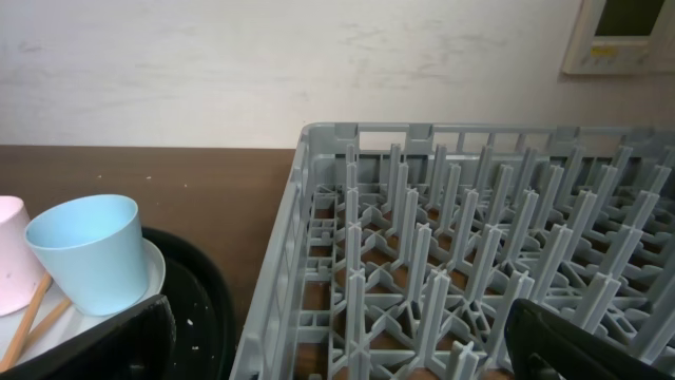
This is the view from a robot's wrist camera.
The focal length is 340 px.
Query: Give an estimate of the overall length of the blue cup at (99,286).
Result: approx. 10.0 cm
